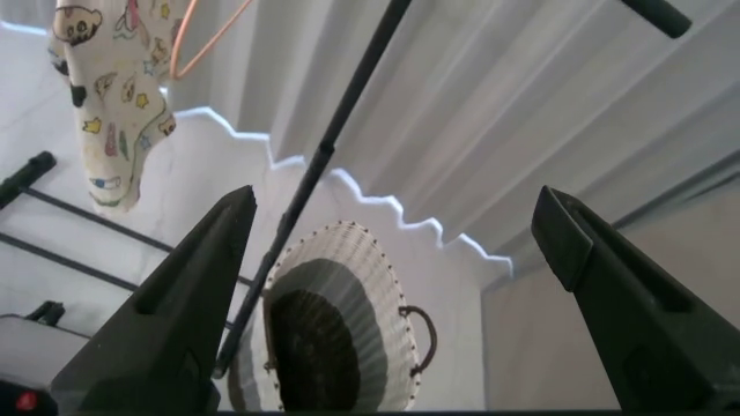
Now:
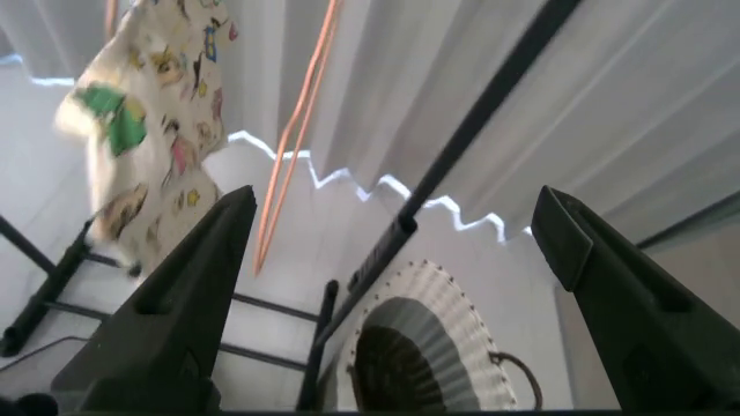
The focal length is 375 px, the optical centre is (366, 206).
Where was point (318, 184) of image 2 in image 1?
[273, 166]
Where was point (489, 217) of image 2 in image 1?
[430, 221]
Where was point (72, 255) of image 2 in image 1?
[9, 188]
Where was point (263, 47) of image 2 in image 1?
[237, 26]
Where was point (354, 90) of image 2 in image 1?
[315, 76]
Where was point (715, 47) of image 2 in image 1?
[611, 77]
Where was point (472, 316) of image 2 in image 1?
[389, 275]
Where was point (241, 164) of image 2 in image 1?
[203, 138]
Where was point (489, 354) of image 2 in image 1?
[399, 308]
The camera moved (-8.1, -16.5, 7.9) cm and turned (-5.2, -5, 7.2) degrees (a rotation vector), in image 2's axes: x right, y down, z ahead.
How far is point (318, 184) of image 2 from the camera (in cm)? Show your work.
Match in image 1: (273, 166)
Lens distortion: small
Without the rotation = (273, 166) rotated by (5.2, 5, -7.2) degrees = (300, 142)
Disparity in y = 142 - 184 = -42 px
Pixels from centre = 142 - 206 = -64 px
Depth = (focal length · move down - pixels from centre · move ahead) / disparity = (375 · (-16.5) - (-64) · 7.9) / (-42) = (-6187.5 - (-505.6)) / (-42) = -5681.9 / (-42) = 135.3 cm
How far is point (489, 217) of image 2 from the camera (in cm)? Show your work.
Match in image 1: (430, 221)
Lens distortion: small
Without the rotation = (430, 221) rotated by (5.2, 5, -7.2) degrees = (464, 177)
Disparity in y = 177 - 217 = -40 px
Pixels from centre = 177 - 206 = -29 px
Depth = (focal length · move down - pixels from centre · move ahead) / disparity = (375 · (-16.5) - (-29) · 7.9) / (-40) = (-6187.5 - (-229.1)) / (-40) = -5958.4 / (-40) = 149.0 cm
